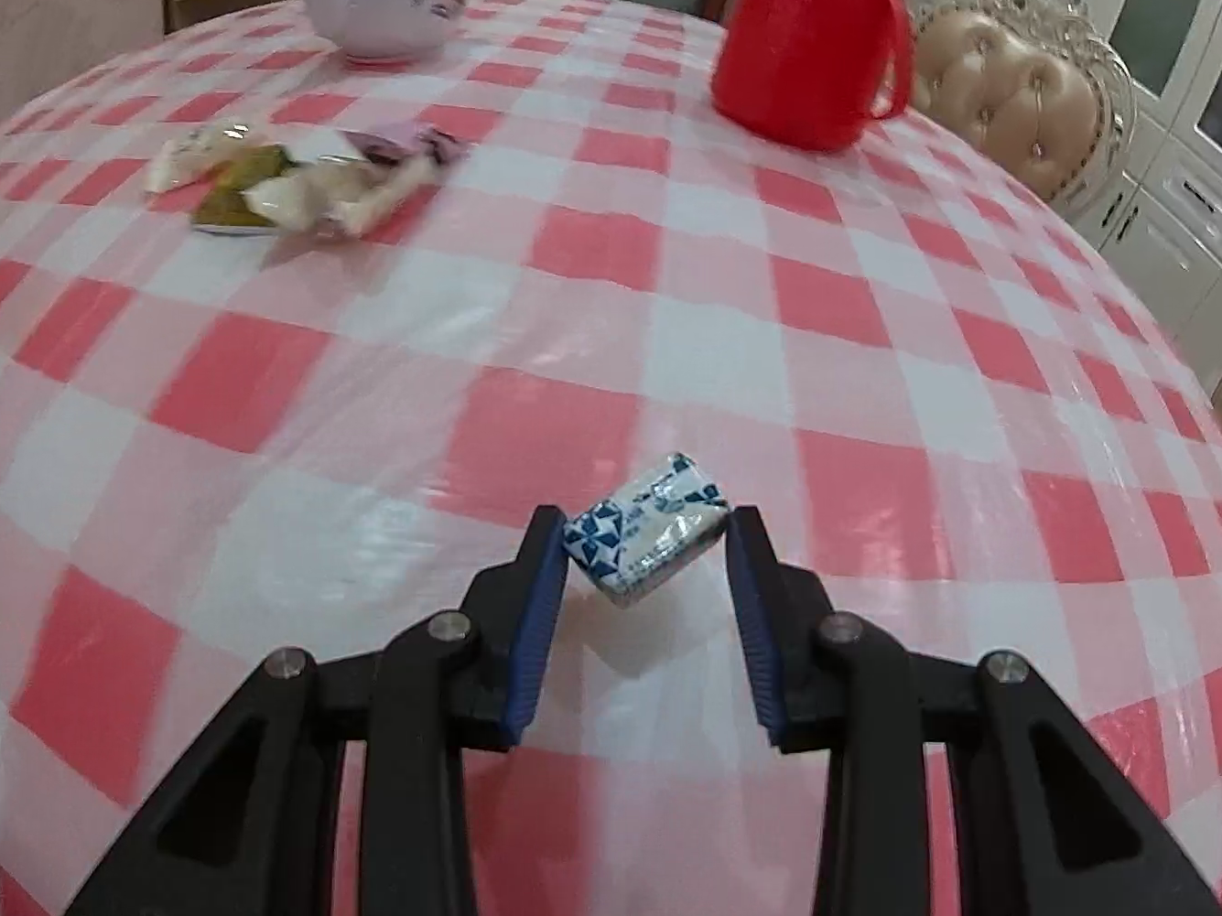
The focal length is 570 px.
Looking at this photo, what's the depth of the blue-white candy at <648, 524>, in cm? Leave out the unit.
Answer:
11.9
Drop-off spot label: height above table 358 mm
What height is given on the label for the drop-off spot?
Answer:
358 mm
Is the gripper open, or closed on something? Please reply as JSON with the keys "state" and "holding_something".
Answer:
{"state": "closed on an object", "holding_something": true}
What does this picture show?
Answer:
A two-fingered gripper is gripping a small wrapped item over a table with a checkered cloth, with some other wrapped pieces, a red mug-like container and a tufted chair further back.
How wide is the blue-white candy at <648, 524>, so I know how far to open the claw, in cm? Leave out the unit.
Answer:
2.2
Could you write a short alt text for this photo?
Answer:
A black robotic gripper holds a small blue and white wrapped item above a red and white checkered tablecloth.
